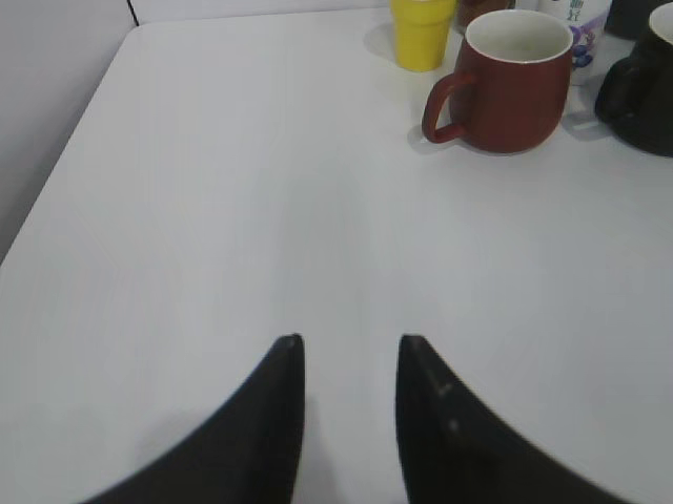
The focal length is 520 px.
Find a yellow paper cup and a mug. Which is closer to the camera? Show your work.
Yellow paper cup: pixel (422, 20), depth ≈ 46.8 cm
Mug: pixel (506, 91), depth ≈ 37.6 cm
Compare the depths: 37.6 < 46.8
Closer: mug
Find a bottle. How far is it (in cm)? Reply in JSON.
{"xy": [585, 16], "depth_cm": 43.0}
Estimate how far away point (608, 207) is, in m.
0.375
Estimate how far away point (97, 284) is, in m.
0.362
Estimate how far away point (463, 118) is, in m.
0.412
